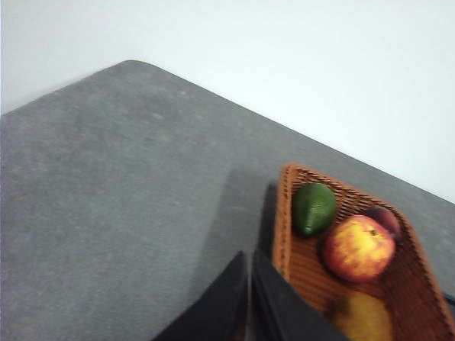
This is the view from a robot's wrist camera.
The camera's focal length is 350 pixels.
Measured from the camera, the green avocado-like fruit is 413 millimeters away.
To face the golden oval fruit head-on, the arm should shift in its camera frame down.
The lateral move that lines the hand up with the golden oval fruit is 96 millimeters to the right.
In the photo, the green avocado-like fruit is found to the right of the gripper.
